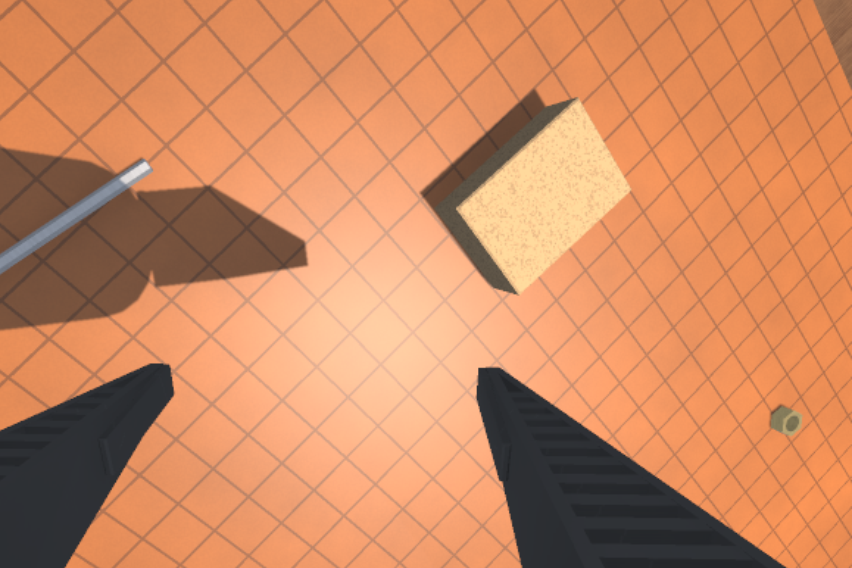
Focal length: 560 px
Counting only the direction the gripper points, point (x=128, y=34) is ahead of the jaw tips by 7.9 centimetres.
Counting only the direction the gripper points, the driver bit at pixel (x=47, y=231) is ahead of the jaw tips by 5.6 centimetres.
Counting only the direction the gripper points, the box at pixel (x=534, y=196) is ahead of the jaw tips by 9.1 centimetres.
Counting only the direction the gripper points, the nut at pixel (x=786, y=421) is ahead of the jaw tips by 13.7 centimetres.
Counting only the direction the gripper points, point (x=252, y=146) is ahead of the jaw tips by 8.5 centimetres.
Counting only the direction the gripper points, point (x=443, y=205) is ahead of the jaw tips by 9.6 centimetres.
